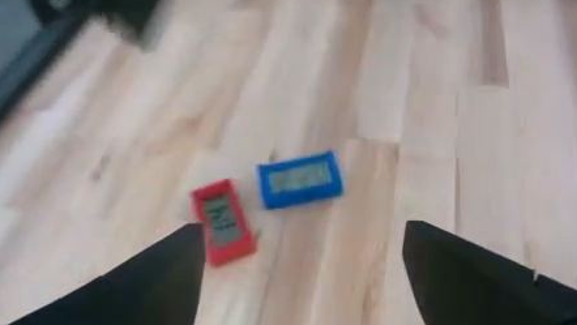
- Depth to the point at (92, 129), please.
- Around 41.8 cm
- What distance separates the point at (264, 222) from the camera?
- Around 33.0 cm
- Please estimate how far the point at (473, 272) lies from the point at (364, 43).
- Around 40.6 cm
